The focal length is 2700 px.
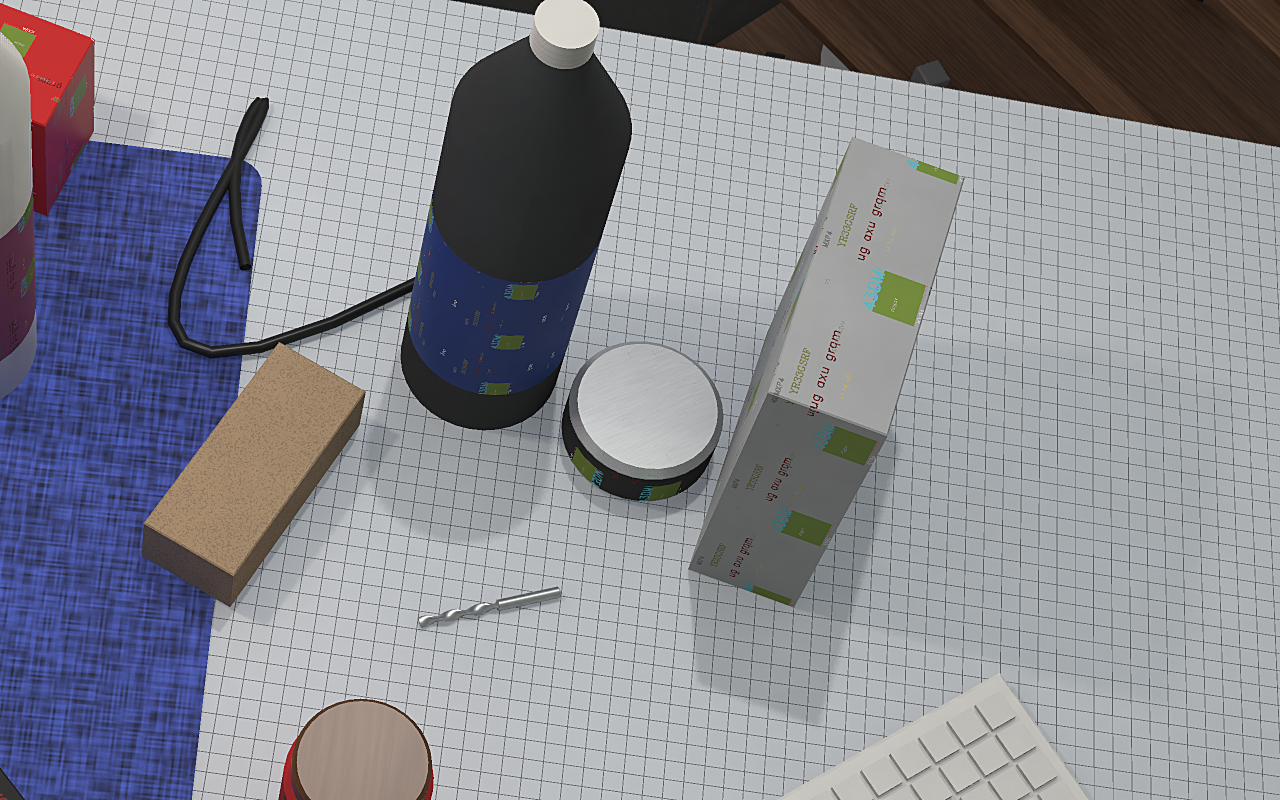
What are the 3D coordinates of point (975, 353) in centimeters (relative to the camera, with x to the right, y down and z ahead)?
(19.3, -2.7, 155.2)

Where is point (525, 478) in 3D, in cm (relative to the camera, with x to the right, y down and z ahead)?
(-6.2, 4.3, 146.0)

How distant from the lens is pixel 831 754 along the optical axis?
55.66 inches

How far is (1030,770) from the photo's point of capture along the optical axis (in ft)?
4.63

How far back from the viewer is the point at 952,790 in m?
1.40

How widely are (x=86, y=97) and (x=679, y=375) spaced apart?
1.172ft

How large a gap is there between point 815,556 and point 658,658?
10.1 cm

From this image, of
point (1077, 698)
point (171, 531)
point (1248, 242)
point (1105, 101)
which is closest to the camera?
point (171, 531)

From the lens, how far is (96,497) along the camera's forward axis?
140.7 centimetres

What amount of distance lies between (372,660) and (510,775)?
0.307 feet

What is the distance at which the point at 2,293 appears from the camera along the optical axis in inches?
52.66

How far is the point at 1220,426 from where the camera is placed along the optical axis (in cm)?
155.8

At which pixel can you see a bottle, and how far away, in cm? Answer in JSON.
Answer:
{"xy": [515, 222], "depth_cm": 129.1}

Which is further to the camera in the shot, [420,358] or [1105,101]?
[1105,101]

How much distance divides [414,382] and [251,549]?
0.489ft

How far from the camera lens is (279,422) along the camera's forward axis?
1.40 meters

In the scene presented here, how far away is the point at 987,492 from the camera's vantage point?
1.51 m

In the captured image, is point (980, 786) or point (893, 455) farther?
point (893, 455)
